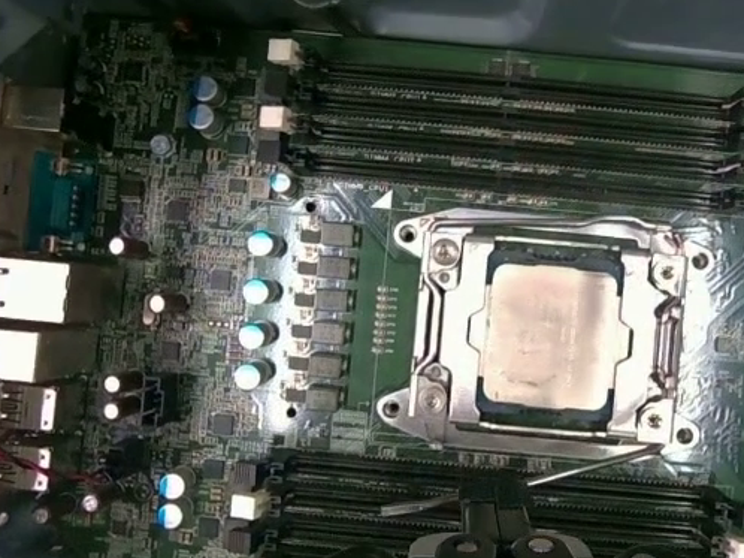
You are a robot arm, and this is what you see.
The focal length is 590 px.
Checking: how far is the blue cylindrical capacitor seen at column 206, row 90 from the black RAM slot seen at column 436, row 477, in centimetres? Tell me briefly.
14.1cm or so.
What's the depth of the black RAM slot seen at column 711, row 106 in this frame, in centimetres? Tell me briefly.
Approximately 18.9cm.
